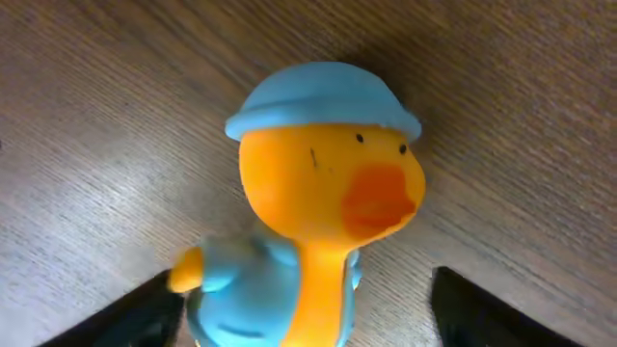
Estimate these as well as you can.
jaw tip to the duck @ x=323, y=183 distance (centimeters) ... 3.9
